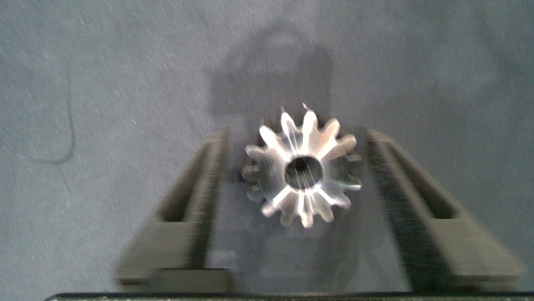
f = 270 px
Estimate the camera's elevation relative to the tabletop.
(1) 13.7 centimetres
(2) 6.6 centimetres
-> 1
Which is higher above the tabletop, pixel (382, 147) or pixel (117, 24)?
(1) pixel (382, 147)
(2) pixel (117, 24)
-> 1
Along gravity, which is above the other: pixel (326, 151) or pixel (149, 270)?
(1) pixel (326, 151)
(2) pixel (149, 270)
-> 2
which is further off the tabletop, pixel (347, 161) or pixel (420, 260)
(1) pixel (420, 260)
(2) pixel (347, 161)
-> 1
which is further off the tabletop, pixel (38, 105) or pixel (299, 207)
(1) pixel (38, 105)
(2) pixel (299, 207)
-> 2
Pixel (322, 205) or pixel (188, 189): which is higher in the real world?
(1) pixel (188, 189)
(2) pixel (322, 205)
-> 1
